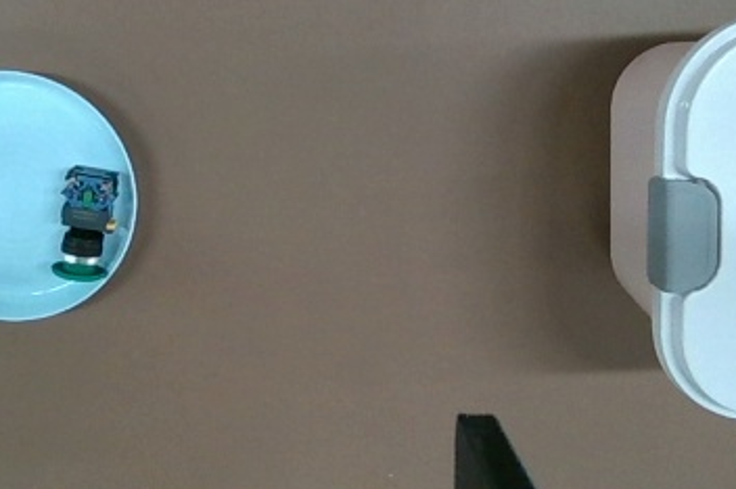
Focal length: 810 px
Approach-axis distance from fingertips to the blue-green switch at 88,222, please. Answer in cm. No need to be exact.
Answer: 41 cm
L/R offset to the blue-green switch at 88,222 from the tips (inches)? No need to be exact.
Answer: Left 5 in
